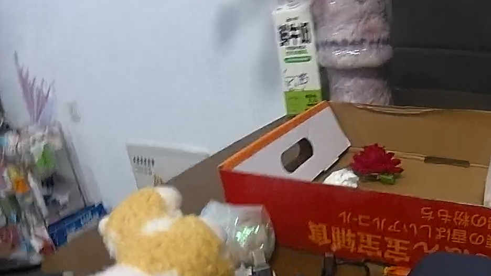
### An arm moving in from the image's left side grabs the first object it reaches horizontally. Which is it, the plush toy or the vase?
the plush toy

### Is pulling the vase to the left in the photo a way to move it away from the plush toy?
no

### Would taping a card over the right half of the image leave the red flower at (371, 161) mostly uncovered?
no

